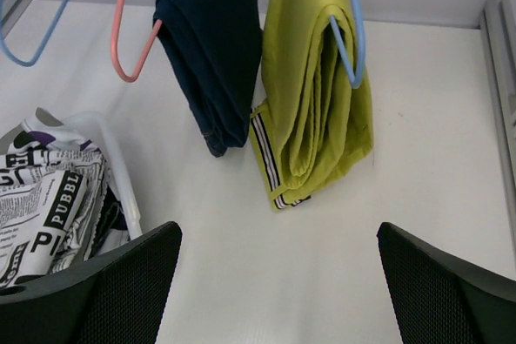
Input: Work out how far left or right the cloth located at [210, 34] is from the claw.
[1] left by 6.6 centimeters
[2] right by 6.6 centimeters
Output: [1] left by 6.6 centimeters
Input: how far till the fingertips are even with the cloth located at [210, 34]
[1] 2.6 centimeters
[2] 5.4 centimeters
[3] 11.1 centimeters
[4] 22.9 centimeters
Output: [4] 22.9 centimeters
